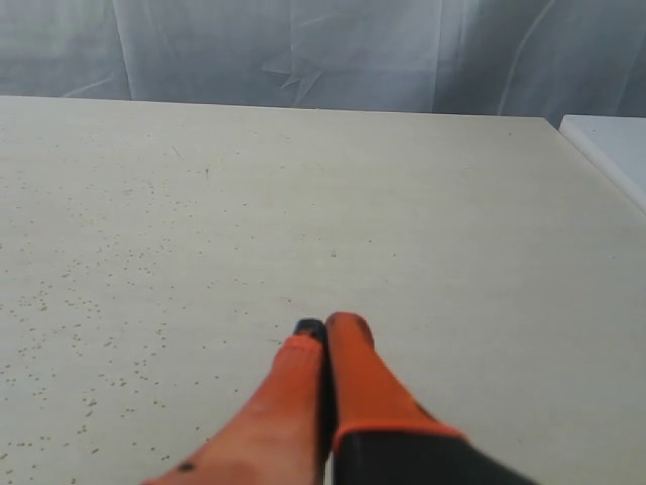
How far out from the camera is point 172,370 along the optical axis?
31.5 centimetres

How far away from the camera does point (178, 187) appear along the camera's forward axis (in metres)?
0.49

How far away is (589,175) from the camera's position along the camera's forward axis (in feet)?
1.85

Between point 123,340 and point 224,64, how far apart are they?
51.2 centimetres

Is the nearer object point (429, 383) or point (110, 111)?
point (429, 383)

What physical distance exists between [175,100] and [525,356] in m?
0.63

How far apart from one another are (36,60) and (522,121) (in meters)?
0.70

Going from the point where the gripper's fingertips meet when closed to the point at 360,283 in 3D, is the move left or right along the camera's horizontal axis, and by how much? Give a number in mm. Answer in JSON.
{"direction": "right", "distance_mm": 29}

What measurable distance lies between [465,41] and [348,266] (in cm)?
47.9

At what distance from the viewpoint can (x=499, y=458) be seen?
0.28 meters

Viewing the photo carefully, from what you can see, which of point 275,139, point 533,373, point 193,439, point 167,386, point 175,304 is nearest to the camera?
point 193,439

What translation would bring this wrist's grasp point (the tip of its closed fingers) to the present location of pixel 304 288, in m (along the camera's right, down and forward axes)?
(-0.015, 0.018, 0.263)

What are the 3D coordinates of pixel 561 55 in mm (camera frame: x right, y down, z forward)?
(356, -247, 746)

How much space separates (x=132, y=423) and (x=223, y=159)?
0.32 m

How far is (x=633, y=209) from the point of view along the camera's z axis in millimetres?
510

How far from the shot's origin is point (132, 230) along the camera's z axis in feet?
1.40

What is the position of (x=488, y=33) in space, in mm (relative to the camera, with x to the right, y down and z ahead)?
(240, -271, 725)

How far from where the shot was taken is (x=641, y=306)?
39.2 cm

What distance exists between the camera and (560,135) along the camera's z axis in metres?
0.65

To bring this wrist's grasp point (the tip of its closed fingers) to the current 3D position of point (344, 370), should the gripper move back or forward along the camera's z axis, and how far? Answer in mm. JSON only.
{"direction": "back", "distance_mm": 29}

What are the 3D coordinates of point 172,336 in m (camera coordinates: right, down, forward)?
(-0.101, 0.078, 0.337)

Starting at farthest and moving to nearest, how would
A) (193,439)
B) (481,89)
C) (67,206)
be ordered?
(481,89), (67,206), (193,439)

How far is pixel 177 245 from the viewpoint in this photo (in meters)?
0.42

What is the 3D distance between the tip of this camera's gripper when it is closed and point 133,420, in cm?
21.5

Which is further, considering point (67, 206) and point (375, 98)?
point (375, 98)

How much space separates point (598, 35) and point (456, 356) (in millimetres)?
614

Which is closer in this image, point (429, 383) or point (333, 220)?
point (429, 383)
